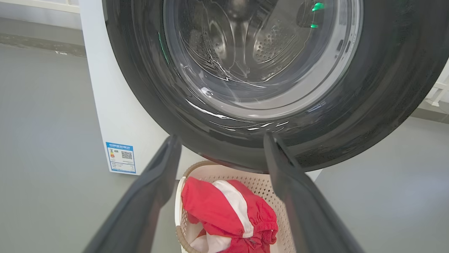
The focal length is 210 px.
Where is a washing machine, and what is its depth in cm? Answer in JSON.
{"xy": [247, 45], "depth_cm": 40.0}
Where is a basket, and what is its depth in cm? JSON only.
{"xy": [207, 171], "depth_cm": 49.6}
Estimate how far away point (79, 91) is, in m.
0.821
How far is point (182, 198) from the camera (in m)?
0.393
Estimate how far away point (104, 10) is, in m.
0.319
